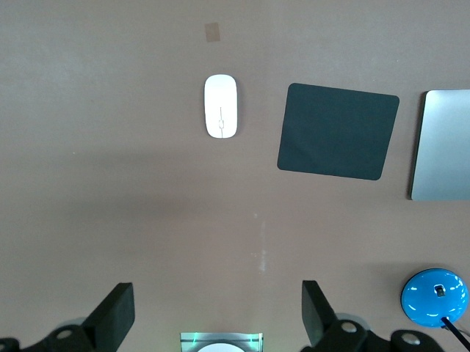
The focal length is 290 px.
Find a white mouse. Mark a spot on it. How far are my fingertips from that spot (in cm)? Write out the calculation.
Where the fingertips would meet: at (219, 286), depth ≈ 16.4 cm
White mouse: at (221, 86), depth ≈ 50.7 cm
Forward = object depth - fingertip depth = 50.7 - 16.4 = 34.3 cm
Right of the fingertips ≈ -1.8 cm
Down from the fingertips ≈ -22.8 cm
Total distance = √(forward² + right² + down²) = √(34.3² + (-1.8)² + (-22.8)²) = 41.2 cm
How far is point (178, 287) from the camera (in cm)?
63.1
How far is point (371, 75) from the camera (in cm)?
51.0
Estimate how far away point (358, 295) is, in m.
0.634
